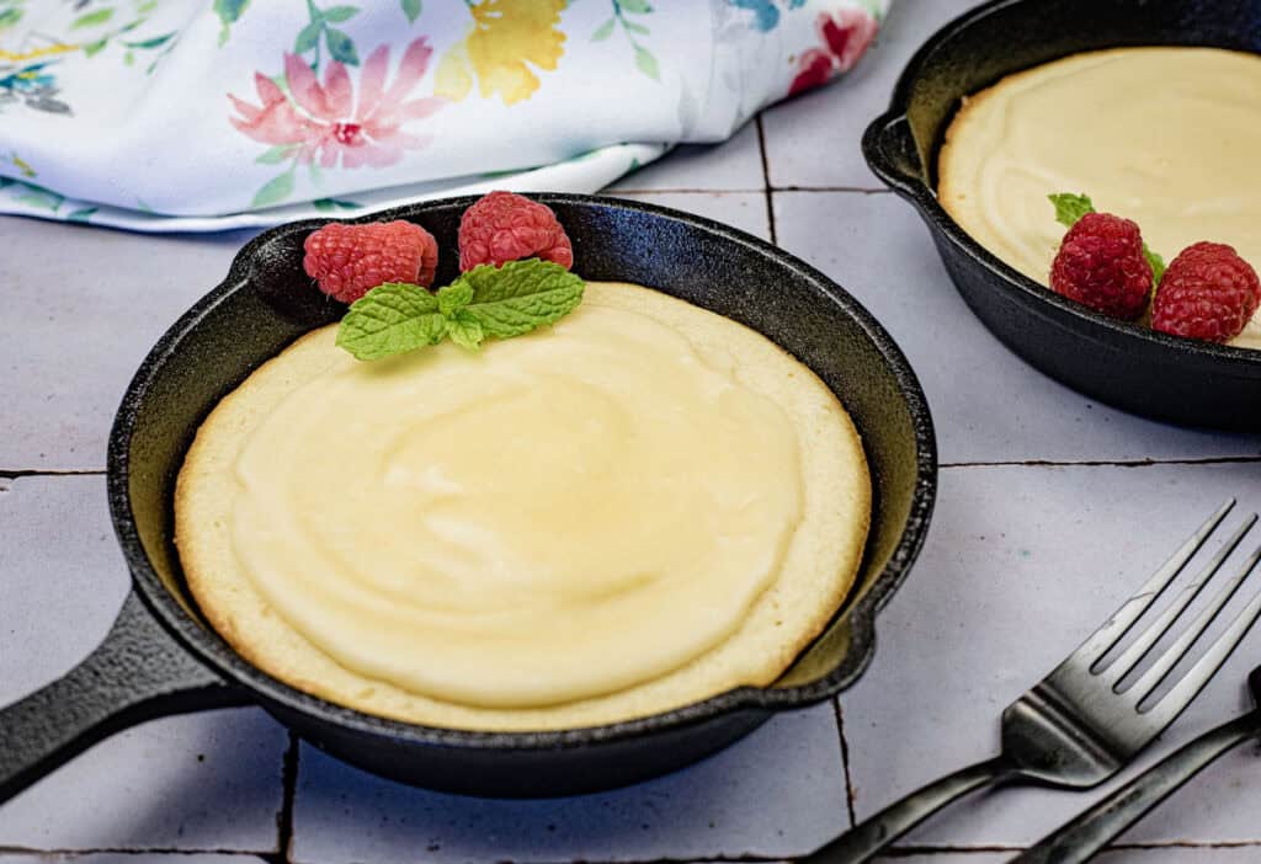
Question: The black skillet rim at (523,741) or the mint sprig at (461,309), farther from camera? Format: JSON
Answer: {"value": "mint sprig"}

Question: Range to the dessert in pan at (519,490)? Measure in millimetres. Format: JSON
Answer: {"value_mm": 369}

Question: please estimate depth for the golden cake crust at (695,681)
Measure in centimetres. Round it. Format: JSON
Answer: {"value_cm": 35}

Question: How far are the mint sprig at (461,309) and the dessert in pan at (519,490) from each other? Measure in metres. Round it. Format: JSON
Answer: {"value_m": 0.05}

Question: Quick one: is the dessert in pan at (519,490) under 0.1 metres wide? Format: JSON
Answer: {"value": false}

